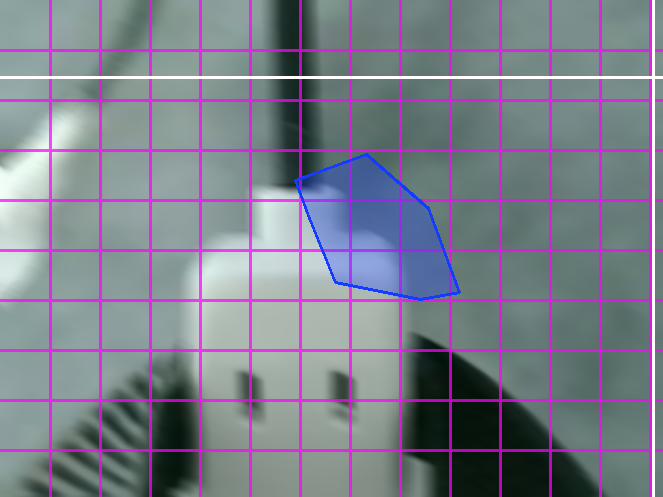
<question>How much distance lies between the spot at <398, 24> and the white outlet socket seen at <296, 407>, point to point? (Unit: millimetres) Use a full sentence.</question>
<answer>The spot at <398, 24> and the white outlet socket seen at <296, 407> are 102 mm apart.</answer>
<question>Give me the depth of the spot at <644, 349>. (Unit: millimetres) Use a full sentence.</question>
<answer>The distance from the camera to the spot at <644, 349> is 185 mm.</answer>
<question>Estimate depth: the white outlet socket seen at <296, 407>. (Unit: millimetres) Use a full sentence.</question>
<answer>The white outlet socket seen at <296, 407> has a depth from the camera of 117 mm.</answer>
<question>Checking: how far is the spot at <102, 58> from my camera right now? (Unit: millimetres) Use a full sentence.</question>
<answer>The spot at <102, 58> appears at a camera distance of 200 mm.</answer>
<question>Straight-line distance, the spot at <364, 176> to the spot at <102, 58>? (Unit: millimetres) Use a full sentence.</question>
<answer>The estimated distance from the spot at <102, 58> to the spot at <364, 176> is 71 mm.</answer>
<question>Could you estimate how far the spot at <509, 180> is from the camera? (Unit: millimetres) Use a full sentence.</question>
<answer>Seen from the camera, the spot at <509, 180> lies at a depth of 185 mm.</answer>
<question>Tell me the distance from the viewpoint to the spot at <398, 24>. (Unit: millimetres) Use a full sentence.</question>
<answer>The spot at <398, 24> lies at roughly 185 mm from the camera.</answer>
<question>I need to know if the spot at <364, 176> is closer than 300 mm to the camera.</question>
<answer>yes</answer>
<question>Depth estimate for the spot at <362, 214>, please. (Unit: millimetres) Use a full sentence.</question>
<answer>From the lens, the spot at <362, 214> is about 193 mm away.</answer>
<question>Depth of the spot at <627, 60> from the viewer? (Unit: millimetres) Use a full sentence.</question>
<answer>Relative to the camera, the spot at <627, 60> sits at a depth of 177 mm.</answer>
